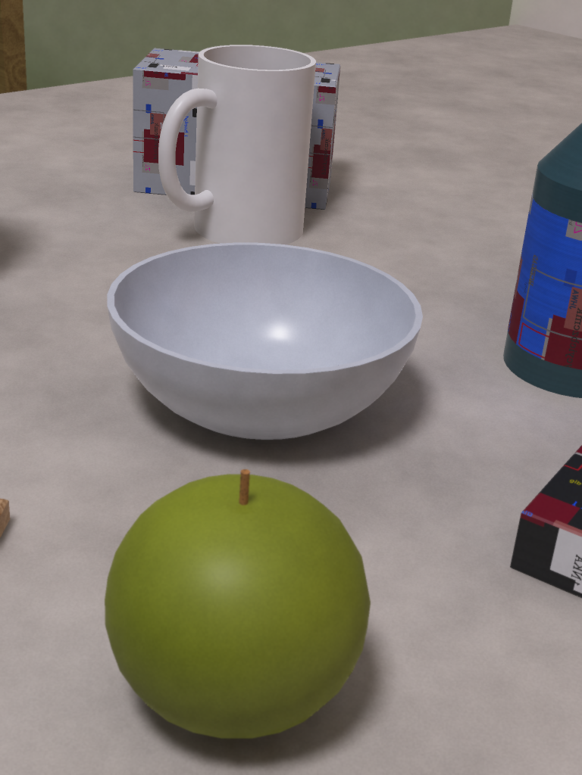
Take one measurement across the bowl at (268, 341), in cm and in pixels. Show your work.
Physical size: about 12.1 cm
Edges: (117, 341), (415, 341)
Size in pixels = 415 - 117 = 298 px
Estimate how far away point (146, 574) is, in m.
0.289
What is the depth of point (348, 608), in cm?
29.4
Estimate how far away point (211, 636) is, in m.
0.279
